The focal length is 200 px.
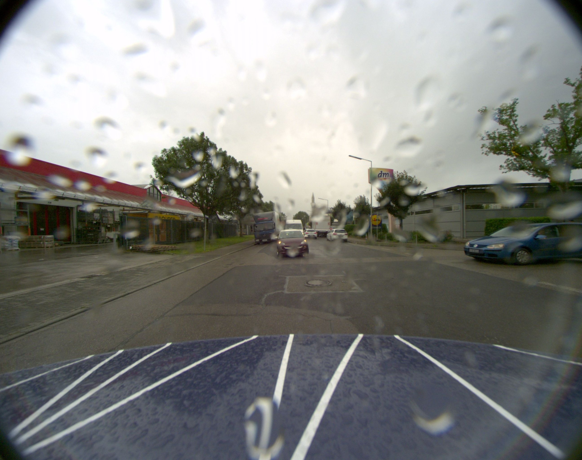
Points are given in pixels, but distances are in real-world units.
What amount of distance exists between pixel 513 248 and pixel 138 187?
44.3 meters

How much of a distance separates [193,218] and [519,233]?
2166 inches

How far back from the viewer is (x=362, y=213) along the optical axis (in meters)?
30.8

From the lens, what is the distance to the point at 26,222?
1886 cm

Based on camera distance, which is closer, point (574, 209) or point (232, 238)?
point (574, 209)

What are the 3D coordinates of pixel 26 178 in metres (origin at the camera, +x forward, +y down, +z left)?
(20.53, -5.41, 26.72)

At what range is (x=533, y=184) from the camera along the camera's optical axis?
18.6 meters

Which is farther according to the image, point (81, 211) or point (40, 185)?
point (81, 211)

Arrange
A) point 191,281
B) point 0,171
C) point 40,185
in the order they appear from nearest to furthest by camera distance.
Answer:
point 191,281 < point 0,171 < point 40,185

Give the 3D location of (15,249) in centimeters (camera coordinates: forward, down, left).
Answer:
(1636, 139, 2216)

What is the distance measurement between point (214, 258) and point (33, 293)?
7.30 meters

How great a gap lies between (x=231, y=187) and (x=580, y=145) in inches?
940

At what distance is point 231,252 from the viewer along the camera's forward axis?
15.7m

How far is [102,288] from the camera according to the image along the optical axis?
6225 millimetres

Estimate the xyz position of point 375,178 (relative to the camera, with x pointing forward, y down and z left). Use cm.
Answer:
(2388, -626, -973)

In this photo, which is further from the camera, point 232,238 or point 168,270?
point 232,238

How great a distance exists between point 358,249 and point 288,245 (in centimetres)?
573

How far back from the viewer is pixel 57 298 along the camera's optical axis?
529 cm

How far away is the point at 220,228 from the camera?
32796 millimetres

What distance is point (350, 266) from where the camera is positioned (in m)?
8.43

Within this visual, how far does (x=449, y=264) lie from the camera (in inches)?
324

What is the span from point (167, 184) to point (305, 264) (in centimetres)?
1584

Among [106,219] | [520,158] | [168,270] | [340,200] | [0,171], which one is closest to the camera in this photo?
[168,270]
